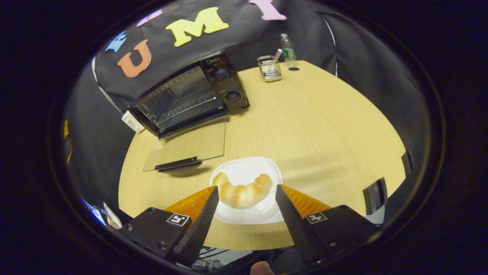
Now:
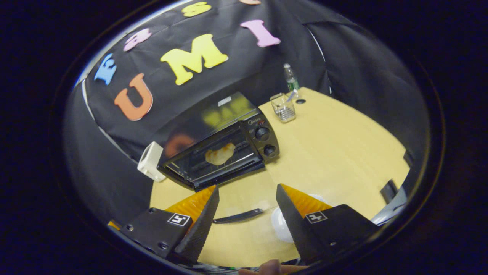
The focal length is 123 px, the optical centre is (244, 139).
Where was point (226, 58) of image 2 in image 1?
[227, 26]
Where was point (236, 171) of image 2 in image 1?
[198, 118]
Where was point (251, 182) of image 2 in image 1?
[209, 131]
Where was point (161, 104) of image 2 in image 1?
[158, 62]
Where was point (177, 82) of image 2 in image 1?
[176, 44]
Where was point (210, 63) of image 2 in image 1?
[210, 29]
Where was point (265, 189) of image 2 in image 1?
[219, 139]
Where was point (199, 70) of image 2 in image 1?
[199, 34]
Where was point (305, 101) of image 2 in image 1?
[299, 69]
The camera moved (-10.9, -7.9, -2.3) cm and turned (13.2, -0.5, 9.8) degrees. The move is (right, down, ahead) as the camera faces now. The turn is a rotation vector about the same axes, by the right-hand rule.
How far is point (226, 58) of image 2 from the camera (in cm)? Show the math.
Match in image 1: (227, 26)
Lens distortion: too large to triangulate
Estimated depth: about 57.9 cm
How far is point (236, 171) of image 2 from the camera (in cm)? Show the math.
Match in image 1: (198, 118)
Lens distortion: too large to triangulate
Estimated depth: about 35.5 cm
